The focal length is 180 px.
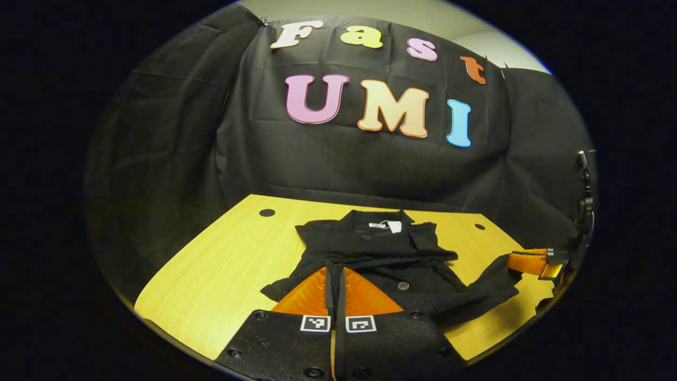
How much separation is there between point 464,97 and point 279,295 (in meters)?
1.157

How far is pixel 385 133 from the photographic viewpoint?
707 mm

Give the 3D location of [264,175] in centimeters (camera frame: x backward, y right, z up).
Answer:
(-80.8, -36.9, 8.8)

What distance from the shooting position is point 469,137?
0.678 metres

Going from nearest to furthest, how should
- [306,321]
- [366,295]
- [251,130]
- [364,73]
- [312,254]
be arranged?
1. [306,321]
2. [366,295]
3. [312,254]
4. [364,73]
5. [251,130]

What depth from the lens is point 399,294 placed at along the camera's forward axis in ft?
0.776

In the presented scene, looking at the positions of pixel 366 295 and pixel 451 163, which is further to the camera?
pixel 451 163

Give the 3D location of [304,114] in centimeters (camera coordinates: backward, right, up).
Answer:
(-70.5, -15.3, 39.1)

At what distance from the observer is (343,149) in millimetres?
743

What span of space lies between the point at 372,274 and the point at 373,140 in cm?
61.6

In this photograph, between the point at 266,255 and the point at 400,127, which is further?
the point at 400,127

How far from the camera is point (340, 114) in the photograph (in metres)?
0.694

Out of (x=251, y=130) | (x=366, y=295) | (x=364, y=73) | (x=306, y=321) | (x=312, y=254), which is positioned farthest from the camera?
(x=251, y=130)

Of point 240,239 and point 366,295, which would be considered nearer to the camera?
point 366,295

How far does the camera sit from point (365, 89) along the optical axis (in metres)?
0.648

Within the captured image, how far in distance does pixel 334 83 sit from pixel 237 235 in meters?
0.774

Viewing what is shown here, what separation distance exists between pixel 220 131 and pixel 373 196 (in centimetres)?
85.7

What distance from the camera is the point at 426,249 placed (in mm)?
313

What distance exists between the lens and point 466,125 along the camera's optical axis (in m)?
0.659

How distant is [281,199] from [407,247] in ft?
1.545

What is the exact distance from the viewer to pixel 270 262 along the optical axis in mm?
311

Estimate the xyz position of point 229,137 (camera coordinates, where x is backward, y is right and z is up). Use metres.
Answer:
(-0.717, -0.557, 0.312)

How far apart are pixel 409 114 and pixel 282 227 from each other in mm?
747
